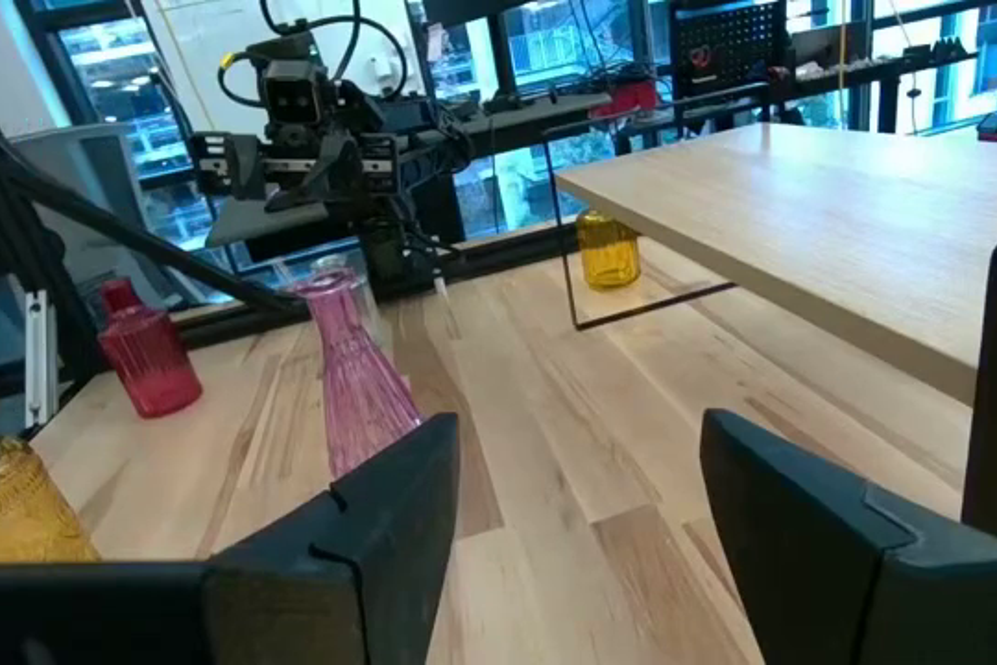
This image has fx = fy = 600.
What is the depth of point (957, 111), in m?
3.482
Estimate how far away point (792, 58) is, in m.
2.406
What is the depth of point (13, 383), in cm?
68.3
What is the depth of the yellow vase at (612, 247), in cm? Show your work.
True size ~ 5.8 cm
Edge pixels: (581, 251), (636, 244)
Size in the image = sqrt((636 - 581)**2 + (251 - 244)**2) = 55 px
Distance = focal length * true size / size in the image = 600 * 5.8 / 55 = 63.3 cm
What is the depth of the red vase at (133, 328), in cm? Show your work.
True size ~ 12.9 cm
Edge pixels: (110, 281), (174, 410)
Size in the image = sqrt((174 - 110)**2 + (410 - 281)**2) = 144 px
Distance = focal length * true size / size in the image = 600 * 12.9 / 144 = 53.8 cm
